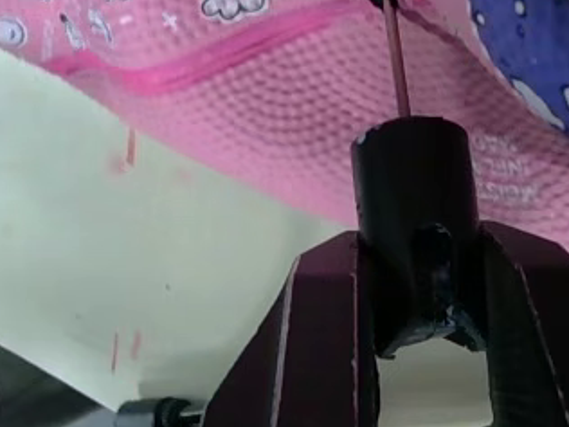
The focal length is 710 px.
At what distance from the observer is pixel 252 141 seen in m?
0.136

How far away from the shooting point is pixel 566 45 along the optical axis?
67 millimetres

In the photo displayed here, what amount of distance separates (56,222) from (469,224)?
241 mm

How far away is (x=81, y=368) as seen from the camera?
1.092 feet

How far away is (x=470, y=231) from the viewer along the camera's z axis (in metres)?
0.093

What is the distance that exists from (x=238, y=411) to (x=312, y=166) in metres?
0.073

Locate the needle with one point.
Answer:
(397, 69)

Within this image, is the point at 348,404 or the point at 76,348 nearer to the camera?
the point at 348,404

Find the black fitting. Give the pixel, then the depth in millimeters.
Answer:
(413, 202), 93 millimeters

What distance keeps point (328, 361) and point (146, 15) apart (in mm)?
83

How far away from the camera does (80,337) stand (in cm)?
32.4

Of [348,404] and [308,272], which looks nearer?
[348,404]

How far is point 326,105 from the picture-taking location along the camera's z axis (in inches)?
4.91

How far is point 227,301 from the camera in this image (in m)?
0.268

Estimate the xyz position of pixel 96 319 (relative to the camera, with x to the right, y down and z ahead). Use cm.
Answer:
(-8.1, 4.6, 31.4)

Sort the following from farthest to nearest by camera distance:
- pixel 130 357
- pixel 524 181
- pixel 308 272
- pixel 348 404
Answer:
pixel 130 357
pixel 524 181
pixel 308 272
pixel 348 404

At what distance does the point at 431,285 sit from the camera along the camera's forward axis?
3.52 inches

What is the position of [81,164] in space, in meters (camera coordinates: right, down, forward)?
(-0.078, -0.019, 0.282)

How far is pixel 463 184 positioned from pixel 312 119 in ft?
0.130
